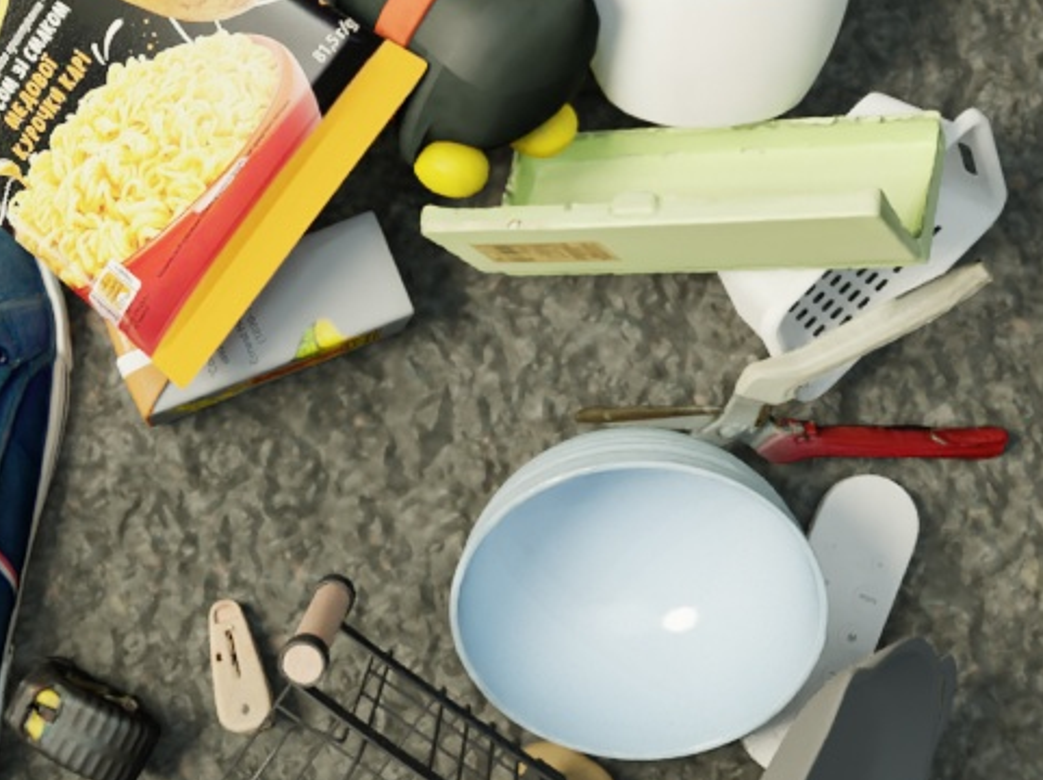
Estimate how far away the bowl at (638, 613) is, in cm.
83.3
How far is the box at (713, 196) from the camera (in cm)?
81.0
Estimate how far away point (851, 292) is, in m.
0.83
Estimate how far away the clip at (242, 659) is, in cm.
87.9
